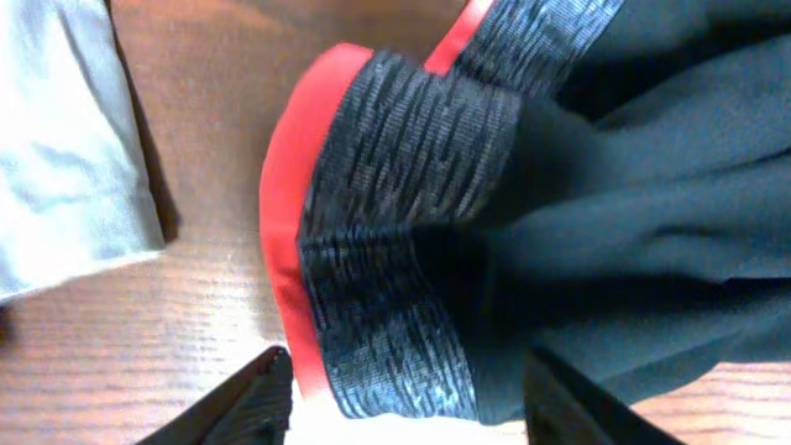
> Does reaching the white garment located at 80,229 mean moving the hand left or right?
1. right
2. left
2.
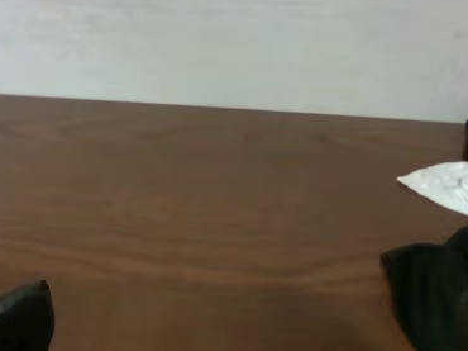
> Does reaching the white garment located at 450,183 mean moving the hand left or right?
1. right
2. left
1.
